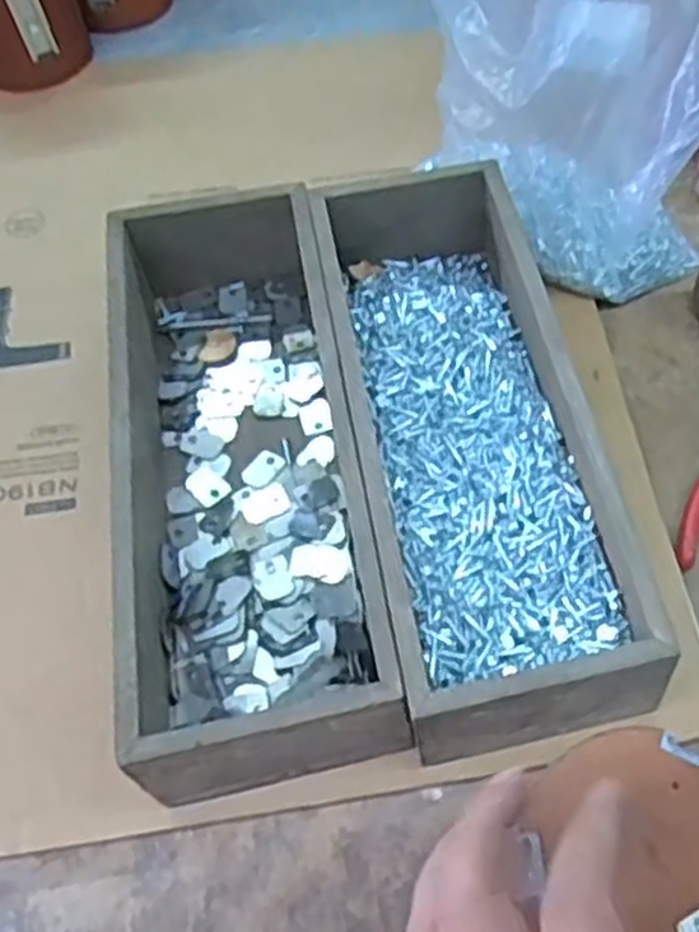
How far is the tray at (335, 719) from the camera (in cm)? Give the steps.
Opposite edges: (163, 202), (269, 784)
True span ≈ 26.9 cm
Span in the image = √((269 − 163)² + (784 − 202)²) = 592 px
Focal length ≈ 940 px
Distance = focal length × true span / span in the image = 940 × 26.9 / 592 = 42.7 cm
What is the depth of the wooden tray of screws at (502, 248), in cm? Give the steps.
Opposite edges: (434, 171), (552, 738)
True span ≈ 26.9 cm
Span in the image = √((552 − 434)² + (738 − 171)²) = 579 px
Distance = focal length × true span / span in the image = 940 × 26.9 / 579 = 43.7 cm
